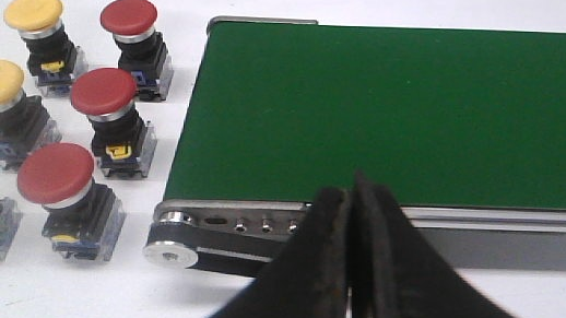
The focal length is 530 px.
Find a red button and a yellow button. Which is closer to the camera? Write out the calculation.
Red button: pixel (57, 171), depth ≈ 29.1 cm
Yellow button: pixel (35, 12), depth ≈ 37.5 cm
Comparison: 29.1 < 37.5
Answer: red button
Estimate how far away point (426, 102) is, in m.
0.343
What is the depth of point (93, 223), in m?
0.314
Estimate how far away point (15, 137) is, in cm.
35.3
